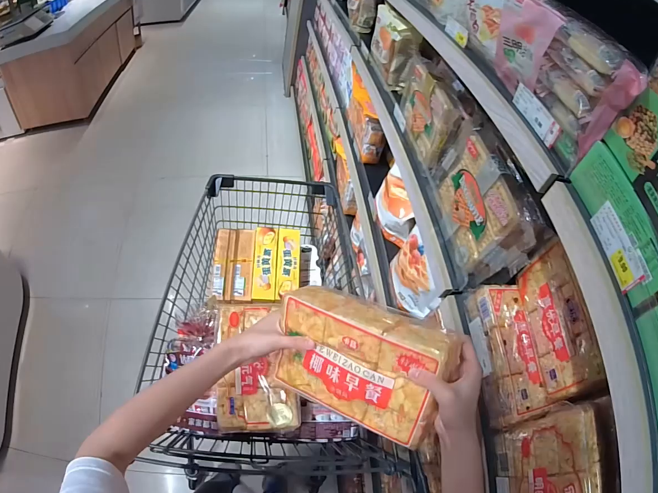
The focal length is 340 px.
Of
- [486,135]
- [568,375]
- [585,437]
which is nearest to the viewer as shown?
[585,437]

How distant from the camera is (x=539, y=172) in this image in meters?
0.36

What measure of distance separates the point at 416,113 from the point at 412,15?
0.24 m

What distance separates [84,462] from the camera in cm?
21.2

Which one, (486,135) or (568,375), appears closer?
(568,375)

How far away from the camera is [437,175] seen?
0.68 metres

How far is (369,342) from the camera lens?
0.37 meters

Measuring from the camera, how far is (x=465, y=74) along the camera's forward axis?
19.53 inches

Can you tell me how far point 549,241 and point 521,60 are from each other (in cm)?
27.6

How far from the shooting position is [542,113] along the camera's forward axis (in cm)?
37.3

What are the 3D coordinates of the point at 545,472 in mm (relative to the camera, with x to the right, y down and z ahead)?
(294, 282, 306)

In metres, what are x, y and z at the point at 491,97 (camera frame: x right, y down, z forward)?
(0.250, -0.230, 0.447)

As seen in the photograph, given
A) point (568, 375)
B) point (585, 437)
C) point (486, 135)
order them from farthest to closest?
1. point (486, 135)
2. point (568, 375)
3. point (585, 437)

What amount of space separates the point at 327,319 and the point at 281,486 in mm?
1026

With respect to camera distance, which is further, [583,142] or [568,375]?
[568,375]

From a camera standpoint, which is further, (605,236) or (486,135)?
(486,135)

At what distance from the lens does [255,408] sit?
50.8cm

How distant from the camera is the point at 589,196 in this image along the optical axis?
31.2 cm

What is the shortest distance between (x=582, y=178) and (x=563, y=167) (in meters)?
0.04

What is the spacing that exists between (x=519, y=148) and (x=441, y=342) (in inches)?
10.73

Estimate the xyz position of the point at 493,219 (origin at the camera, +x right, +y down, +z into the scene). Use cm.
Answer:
(26.9, -4.8, 51.2)

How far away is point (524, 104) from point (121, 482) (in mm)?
673

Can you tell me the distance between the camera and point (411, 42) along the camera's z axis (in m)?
0.78
